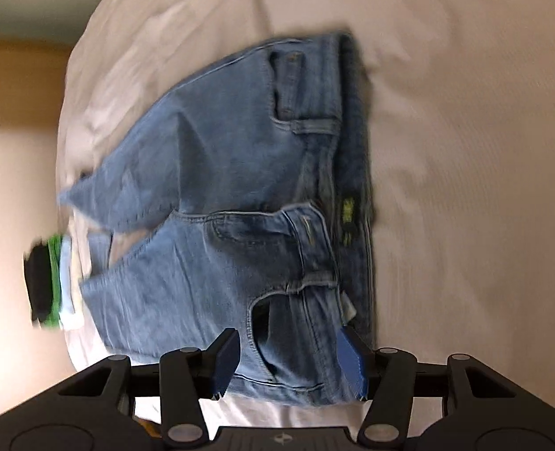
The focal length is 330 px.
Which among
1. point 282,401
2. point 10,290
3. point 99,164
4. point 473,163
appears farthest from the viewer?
point 10,290

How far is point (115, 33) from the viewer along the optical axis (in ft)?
2.344

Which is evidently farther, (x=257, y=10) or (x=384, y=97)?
(x=257, y=10)

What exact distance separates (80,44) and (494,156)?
1425 mm

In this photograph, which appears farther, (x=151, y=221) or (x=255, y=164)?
(x=151, y=221)

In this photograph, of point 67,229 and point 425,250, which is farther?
point 67,229

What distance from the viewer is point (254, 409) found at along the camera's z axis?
0.355 meters

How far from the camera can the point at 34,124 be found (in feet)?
5.239

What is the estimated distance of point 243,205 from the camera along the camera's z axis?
378 mm

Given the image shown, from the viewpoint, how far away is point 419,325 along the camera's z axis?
23.5 centimetres

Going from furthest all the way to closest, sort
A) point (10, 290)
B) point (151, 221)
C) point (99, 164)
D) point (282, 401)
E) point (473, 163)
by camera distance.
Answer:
point (10, 290)
point (99, 164)
point (151, 221)
point (282, 401)
point (473, 163)

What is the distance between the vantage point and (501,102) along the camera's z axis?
0.622 feet

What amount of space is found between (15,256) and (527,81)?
2138mm

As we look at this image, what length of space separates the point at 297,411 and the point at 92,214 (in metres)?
0.667

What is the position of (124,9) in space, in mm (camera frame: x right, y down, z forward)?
(-424, -615, 696)

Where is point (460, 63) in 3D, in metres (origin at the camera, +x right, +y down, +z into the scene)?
(0.137, -0.128, 0.201)

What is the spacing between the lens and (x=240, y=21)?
382 millimetres

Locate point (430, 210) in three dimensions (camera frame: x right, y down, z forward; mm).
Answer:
(118, -14, 235)

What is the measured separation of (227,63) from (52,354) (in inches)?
74.79

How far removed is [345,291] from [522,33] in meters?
0.263

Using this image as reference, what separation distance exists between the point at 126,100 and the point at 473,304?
71.3cm

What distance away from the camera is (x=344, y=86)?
0.280 m

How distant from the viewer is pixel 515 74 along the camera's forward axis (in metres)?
0.174
